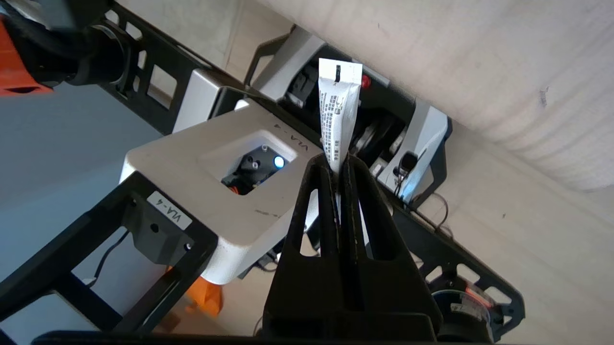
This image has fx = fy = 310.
Q: Distance of the tube at pixel <338, 110> from the lens? Use inches. Leave out the unit.
A: 4.3
Q: Tell me how far into the scene the spot at pixel <219, 104> sits, measured from the camera. Use inches. Leave out the unit.
A: 19.7
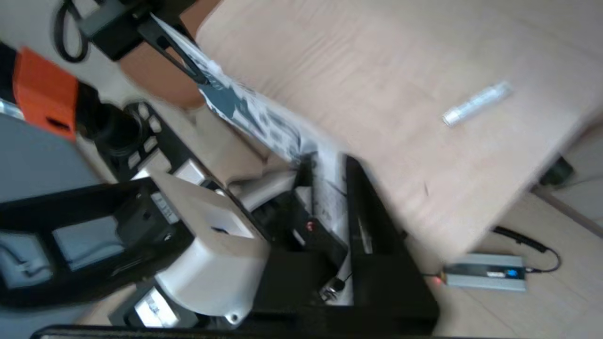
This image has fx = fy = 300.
Q: Distance of the bag at pixel <245, 108> from the lens? Use inches. Leave out the unit.
A: 10.3
Q: Tell me how far into the scene the power adapter at pixel <485, 278> sits, measured from the camera. Use inches. Leave out the unit.
A: 37.1
